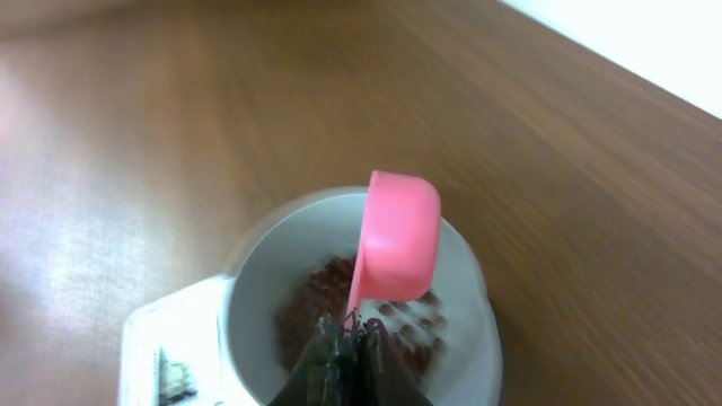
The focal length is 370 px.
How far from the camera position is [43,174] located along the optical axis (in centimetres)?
39.4

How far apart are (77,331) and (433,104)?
0.372 m

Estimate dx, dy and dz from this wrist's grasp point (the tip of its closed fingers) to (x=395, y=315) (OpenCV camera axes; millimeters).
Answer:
(20, 26, 103)

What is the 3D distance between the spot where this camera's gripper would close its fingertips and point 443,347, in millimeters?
105

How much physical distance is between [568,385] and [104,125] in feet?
1.734

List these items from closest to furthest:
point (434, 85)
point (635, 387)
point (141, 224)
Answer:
point (635, 387)
point (141, 224)
point (434, 85)

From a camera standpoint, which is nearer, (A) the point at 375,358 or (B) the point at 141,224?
(A) the point at 375,358

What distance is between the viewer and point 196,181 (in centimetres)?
35.8

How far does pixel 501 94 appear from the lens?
0.390 meters

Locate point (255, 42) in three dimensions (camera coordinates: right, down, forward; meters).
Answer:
(-0.151, -0.236, 0.537)

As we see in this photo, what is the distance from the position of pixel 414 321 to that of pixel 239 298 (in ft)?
0.297

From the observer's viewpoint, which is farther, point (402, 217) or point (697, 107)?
point (697, 107)

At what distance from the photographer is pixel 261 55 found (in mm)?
509

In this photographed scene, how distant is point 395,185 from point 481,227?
0.613ft

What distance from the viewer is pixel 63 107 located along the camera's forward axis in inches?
19.03

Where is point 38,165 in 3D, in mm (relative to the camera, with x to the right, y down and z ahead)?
(-357, -42, 406)

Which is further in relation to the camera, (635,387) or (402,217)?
(635,387)

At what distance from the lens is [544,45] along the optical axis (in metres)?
0.442

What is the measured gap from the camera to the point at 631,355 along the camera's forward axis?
0.215 m

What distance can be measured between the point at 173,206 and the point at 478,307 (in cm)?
28.9

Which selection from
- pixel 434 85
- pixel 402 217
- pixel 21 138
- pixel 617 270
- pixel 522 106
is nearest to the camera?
pixel 402 217

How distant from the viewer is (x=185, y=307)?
0.247 metres

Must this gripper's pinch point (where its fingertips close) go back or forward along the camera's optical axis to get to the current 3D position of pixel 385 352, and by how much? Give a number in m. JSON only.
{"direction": "back", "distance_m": 0.022}

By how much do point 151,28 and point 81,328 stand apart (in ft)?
1.787

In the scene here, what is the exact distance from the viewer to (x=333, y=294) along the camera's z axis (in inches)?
8.14

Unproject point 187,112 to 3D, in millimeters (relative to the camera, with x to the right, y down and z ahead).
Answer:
(-205, -109, 439)

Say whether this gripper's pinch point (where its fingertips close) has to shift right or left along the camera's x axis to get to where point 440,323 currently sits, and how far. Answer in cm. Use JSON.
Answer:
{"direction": "right", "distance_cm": 4.3}
